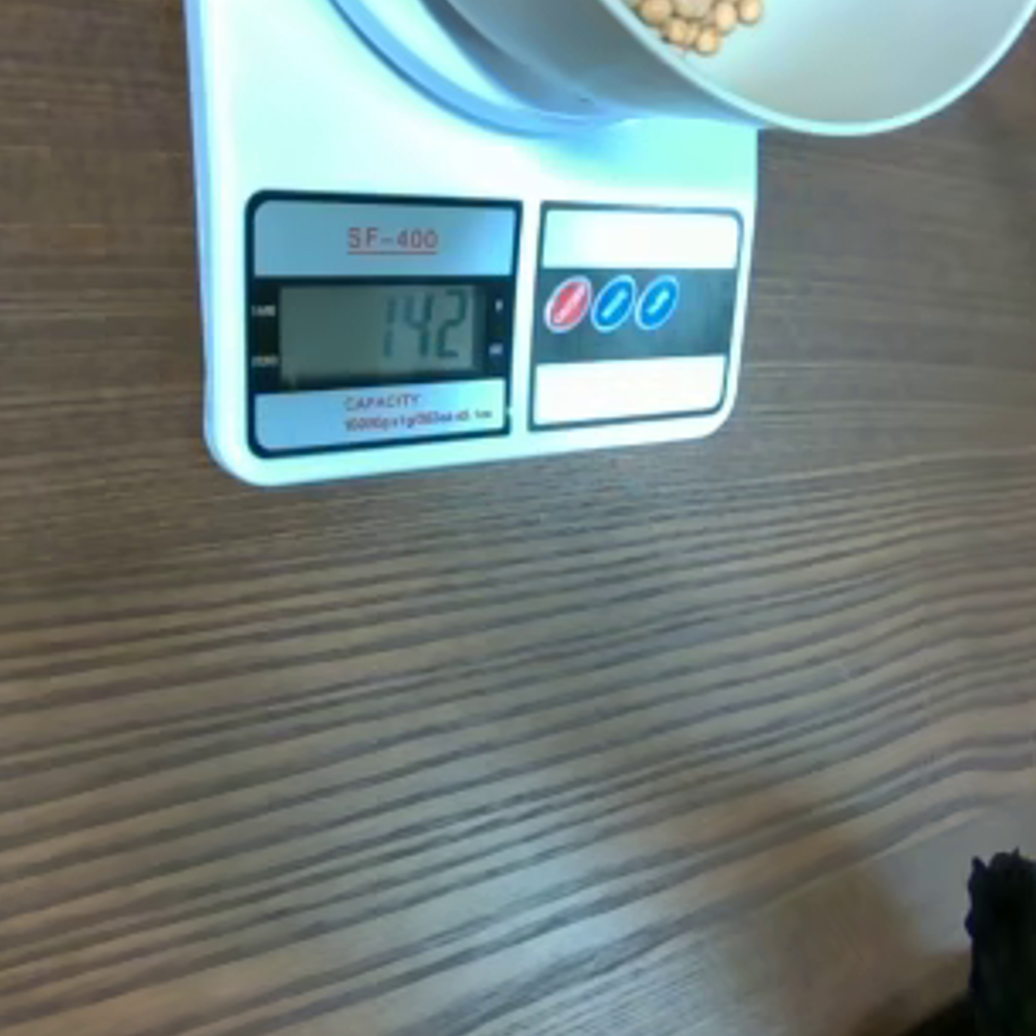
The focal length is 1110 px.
[INFO] the display located at [368, 331] est. width: 0.02 m
[INFO] depth at the display located at [368, 331]: 0.24 m
